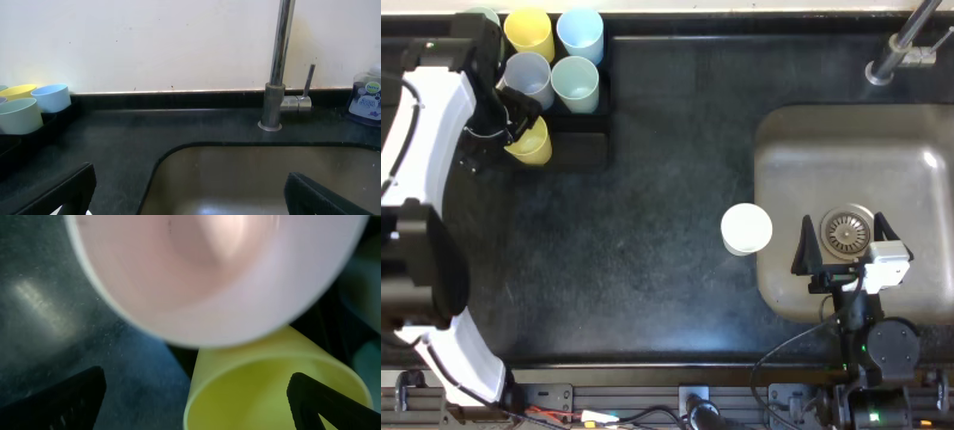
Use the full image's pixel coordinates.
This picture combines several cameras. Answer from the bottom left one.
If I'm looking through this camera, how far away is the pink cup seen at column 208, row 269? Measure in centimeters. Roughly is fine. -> 15 cm.
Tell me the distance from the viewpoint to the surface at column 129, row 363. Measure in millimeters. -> 185 mm.
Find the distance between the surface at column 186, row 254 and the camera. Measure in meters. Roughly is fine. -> 0.14 m.
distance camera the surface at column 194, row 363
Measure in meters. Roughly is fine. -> 0.18 m.
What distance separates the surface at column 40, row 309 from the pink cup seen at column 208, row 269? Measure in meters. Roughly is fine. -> 0.15 m.
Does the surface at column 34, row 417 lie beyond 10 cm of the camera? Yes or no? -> No.
